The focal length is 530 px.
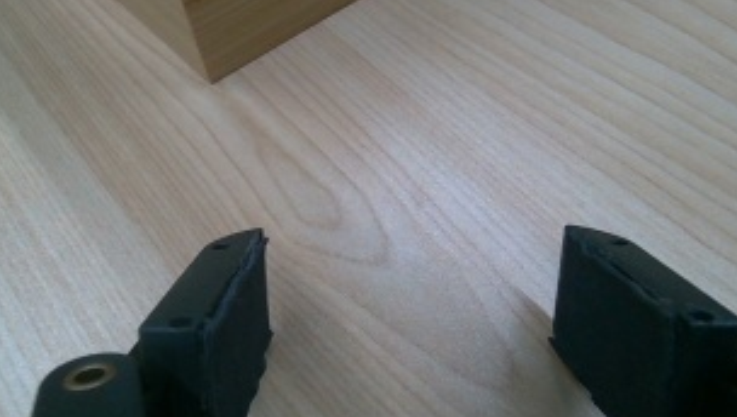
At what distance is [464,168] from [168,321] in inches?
3.31

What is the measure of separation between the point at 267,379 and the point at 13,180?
0.269ft

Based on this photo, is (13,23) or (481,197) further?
(13,23)

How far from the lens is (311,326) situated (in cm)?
10.6

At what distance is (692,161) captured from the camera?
129mm

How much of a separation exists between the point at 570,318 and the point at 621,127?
0.071 metres

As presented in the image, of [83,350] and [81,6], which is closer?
[83,350]

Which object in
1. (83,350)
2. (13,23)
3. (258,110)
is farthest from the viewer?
(13,23)

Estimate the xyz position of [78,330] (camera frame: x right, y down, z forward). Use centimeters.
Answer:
(-5.9, 2.5, 10.6)

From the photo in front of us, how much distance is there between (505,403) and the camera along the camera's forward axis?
0.098 m

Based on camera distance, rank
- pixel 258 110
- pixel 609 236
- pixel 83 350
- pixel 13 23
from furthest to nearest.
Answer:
1. pixel 13 23
2. pixel 258 110
3. pixel 83 350
4. pixel 609 236

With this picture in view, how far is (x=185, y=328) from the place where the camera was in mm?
60

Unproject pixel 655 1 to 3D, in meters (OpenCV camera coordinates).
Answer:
(0.088, -0.063, 0.163)

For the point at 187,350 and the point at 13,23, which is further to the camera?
the point at 13,23

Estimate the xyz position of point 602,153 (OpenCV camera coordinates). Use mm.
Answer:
(58, -13, 130)

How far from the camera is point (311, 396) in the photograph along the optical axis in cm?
9.9

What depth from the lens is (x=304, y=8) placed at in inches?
5.88

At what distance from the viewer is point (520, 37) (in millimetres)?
154

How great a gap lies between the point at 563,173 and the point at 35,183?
0.127 metres

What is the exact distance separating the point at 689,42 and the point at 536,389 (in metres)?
0.115

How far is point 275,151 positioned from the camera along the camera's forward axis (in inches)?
5.18

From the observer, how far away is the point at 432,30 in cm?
15.6

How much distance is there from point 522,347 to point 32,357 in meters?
0.097
